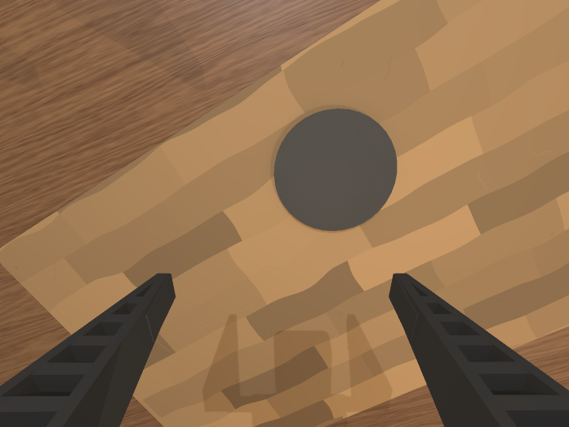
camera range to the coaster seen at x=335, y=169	22.0 centimetres
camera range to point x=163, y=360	28.2 centimetres
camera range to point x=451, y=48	19.8 centimetres
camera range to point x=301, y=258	24.7 centimetres
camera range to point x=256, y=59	20.1 centimetres
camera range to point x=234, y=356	28.1 centimetres
